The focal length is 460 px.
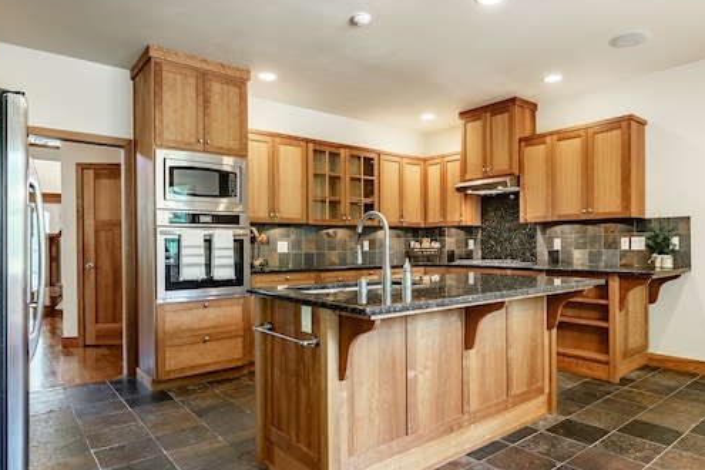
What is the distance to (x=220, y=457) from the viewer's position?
8.32ft

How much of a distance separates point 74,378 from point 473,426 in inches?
139

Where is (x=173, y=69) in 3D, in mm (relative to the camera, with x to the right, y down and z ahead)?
(-1422, -1324, 3904)

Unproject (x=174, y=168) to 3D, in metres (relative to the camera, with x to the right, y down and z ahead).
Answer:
(-1.41, -0.52, 3.87)

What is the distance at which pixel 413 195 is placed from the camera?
611 cm

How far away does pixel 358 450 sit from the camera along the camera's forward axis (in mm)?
2039

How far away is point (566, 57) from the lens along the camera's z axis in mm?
3833

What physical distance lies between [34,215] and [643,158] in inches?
182

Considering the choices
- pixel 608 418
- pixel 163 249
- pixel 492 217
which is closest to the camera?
pixel 608 418

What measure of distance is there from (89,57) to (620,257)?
5041 mm

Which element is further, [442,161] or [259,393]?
[442,161]

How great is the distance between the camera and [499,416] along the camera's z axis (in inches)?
103

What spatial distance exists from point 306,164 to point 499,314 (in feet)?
10.3

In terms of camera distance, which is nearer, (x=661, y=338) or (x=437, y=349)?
(x=437, y=349)

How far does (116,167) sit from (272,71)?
2622 millimetres

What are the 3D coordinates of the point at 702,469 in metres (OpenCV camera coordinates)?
(1.76, 1.18, 2.16)

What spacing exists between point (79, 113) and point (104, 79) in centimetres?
38

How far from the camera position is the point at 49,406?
11.4ft

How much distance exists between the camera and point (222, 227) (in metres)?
4.05

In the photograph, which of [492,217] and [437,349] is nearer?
[437,349]

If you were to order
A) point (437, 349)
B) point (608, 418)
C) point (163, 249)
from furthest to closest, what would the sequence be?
1. point (163, 249)
2. point (608, 418)
3. point (437, 349)

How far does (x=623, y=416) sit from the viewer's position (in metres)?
2.88

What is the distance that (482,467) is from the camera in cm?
228
